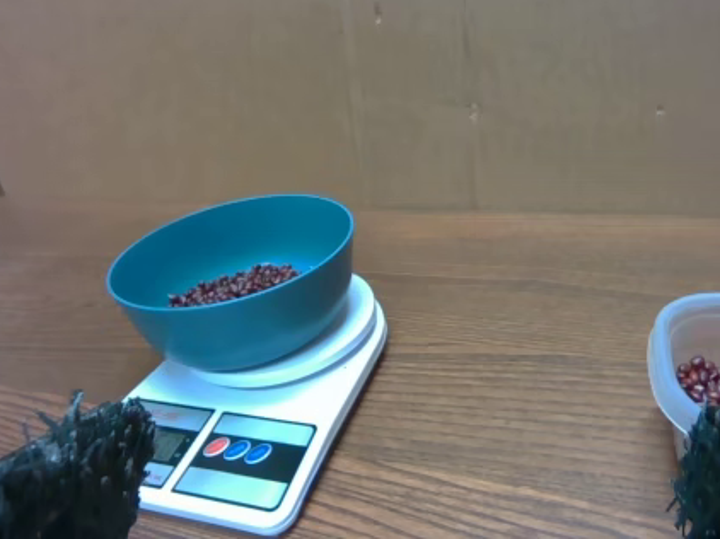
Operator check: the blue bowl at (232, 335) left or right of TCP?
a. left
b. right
a. left
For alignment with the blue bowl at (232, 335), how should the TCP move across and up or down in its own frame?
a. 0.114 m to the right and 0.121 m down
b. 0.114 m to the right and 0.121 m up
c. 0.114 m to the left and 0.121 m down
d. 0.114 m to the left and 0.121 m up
c. 0.114 m to the left and 0.121 m down
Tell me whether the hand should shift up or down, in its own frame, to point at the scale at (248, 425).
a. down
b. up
a. down
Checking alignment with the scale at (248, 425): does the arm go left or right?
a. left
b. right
a. left
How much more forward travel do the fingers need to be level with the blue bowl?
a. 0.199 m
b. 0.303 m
a. 0.199 m
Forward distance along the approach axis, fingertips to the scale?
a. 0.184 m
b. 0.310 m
a. 0.184 m
